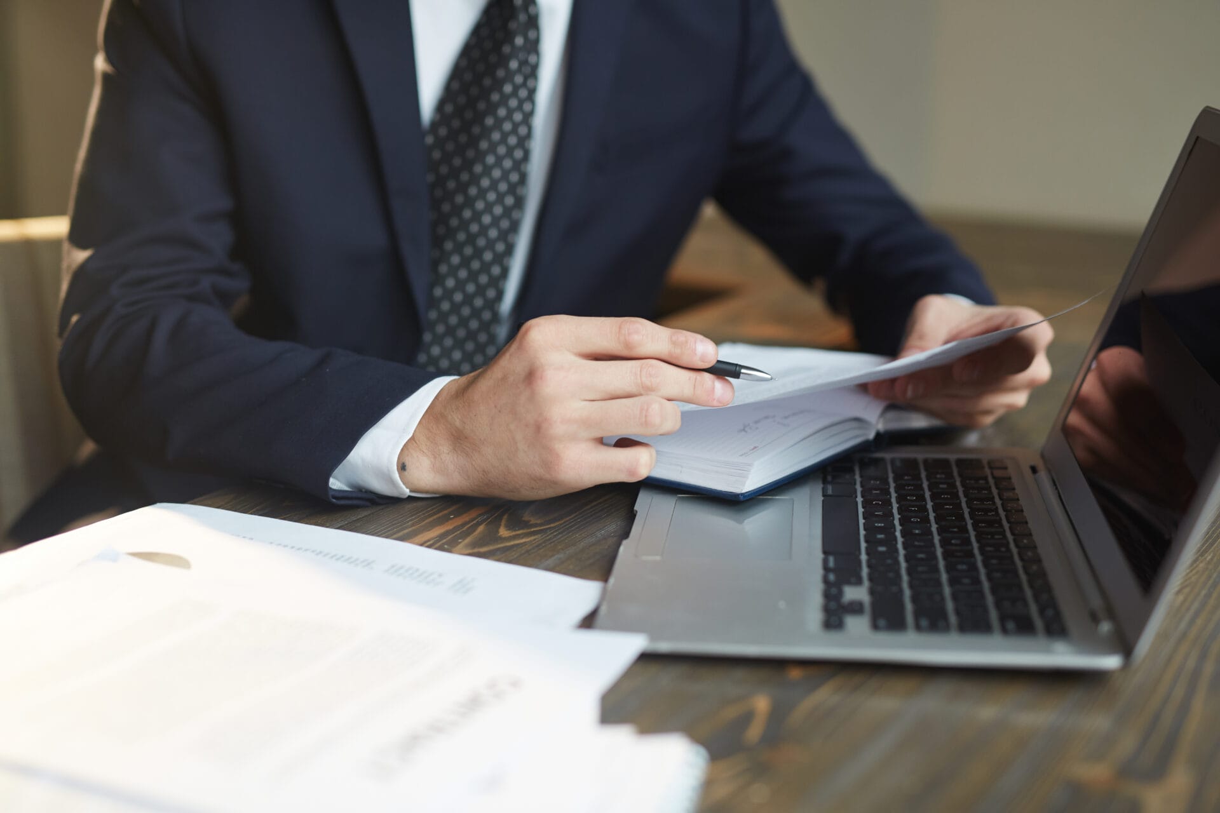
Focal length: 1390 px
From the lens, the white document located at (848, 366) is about 26.6 in away.
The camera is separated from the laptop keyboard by 23.2 in.
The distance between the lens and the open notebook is 27.5 in.
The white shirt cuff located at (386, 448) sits 25.8 in from the camera.
